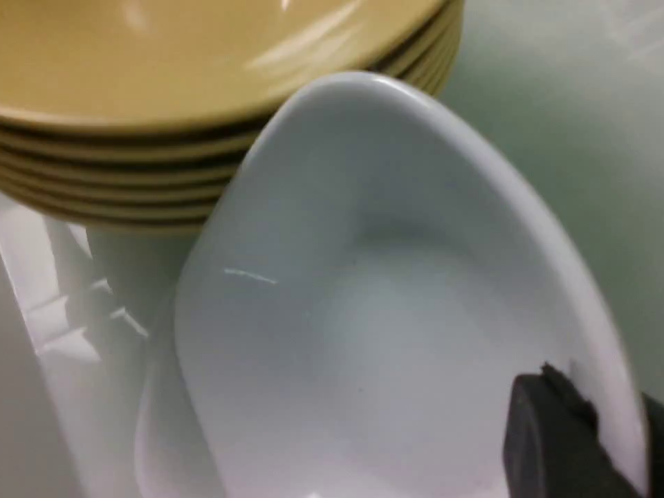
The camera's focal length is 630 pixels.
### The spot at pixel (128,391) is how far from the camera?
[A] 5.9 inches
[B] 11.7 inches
[B] 11.7 inches

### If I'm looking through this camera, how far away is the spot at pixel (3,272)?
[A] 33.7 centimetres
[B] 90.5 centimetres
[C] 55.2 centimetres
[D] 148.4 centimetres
[A] 33.7 centimetres

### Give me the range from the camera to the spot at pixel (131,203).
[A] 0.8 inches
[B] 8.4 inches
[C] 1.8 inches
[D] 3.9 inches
[B] 8.4 inches

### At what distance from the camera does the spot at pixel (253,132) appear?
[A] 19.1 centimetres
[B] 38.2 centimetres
[A] 19.1 centimetres

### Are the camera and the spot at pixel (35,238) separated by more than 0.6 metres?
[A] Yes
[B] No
[B] No

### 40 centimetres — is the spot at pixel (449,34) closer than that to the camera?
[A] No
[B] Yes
[B] Yes

